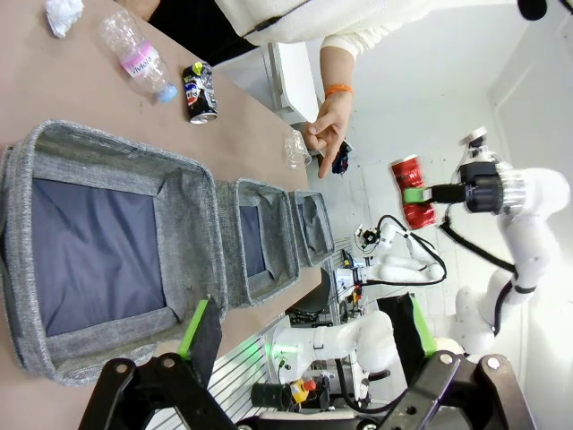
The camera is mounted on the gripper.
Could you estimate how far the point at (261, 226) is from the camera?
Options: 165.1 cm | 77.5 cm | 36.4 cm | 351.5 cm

77.5 cm

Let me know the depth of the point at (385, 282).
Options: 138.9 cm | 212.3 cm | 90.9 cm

212.3 cm

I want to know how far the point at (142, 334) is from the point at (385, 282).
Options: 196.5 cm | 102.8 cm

196.5 cm

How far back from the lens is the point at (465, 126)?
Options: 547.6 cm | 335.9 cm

335.9 cm

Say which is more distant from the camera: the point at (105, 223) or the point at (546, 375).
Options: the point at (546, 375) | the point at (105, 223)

the point at (546, 375)

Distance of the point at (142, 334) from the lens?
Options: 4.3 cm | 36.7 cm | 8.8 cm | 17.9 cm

36.7 cm

